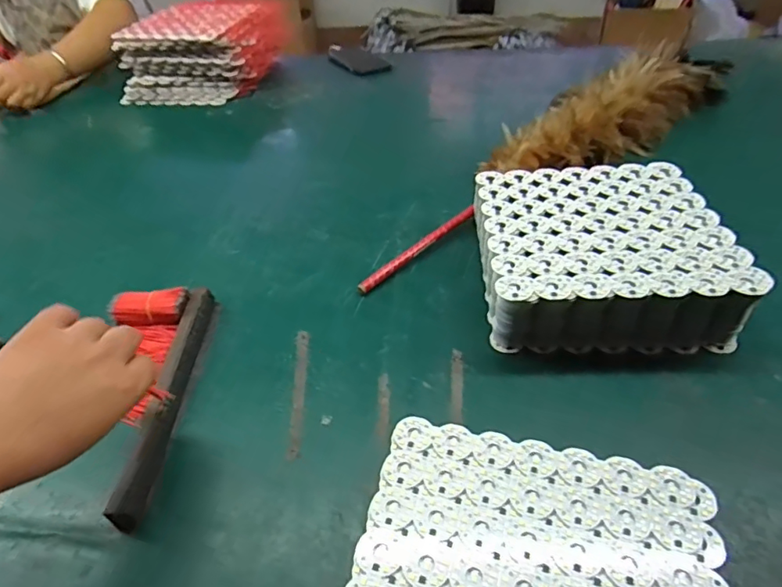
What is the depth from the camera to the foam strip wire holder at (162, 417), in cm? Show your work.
Edges: (139, 291), (131, 533)
Real size across the view ≈ 20.6 cm
Apparent size = √((139 - 131)² + (533 - 291)²) = 242 px
Focal length ≈ 530 px
Depth = focal length × real size / apparent size = 530 × 20.6 / 242 = 45.1 cm
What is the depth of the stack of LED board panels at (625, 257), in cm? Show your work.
Edges: (483, 278), (774, 280)
Real size across the view ≈ 28.6 cm
Apparent size = √((774 - 483)² + (280 - 278)²) = 291 px
Depth = focal length × real size / apparent size = 530 × 28.6 / 291 = 52.1 cm
